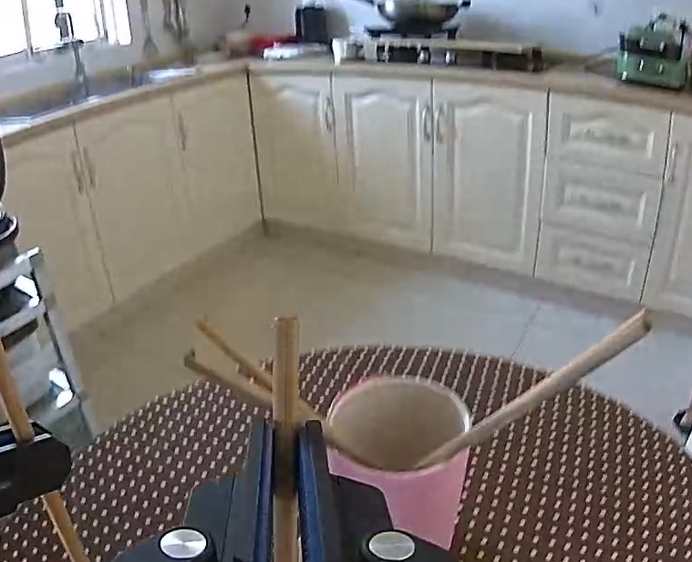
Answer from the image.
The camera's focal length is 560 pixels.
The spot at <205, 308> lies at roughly 187.8 centimetres from the camera.
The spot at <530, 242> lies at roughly 184.4 centimetres from the camera.
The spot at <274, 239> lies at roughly 235.1 centimetres from the camera.
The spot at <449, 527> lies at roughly 29.2 centimetres from the camera.
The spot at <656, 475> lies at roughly 36.8 centimetres from the camera.
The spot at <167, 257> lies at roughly 196.4 centimetres from the camera.
